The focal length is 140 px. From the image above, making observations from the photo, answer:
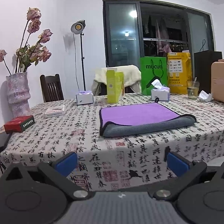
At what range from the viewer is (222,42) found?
2.142 metres

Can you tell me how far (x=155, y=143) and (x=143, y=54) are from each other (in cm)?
231.3

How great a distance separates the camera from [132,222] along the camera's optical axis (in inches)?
1.55

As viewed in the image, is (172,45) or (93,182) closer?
(93,182)

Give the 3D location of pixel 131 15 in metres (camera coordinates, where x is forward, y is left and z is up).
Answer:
(2.105, -0.318, 1.755)

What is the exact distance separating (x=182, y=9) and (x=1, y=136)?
3345 millimetres

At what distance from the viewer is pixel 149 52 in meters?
3.073

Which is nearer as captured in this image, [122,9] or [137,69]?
[137,69]

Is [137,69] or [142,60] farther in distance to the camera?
[137,69]

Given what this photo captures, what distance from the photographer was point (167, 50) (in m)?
2.850

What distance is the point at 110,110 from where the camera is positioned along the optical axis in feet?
2.013

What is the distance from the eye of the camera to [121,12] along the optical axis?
2.084 meters

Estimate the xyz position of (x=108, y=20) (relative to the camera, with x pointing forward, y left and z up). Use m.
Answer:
(2.104, 0.089, 1.610)

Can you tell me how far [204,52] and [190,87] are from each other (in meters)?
0.308

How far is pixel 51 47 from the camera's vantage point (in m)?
1.315

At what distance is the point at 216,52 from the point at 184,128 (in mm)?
706

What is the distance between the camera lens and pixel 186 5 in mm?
1948
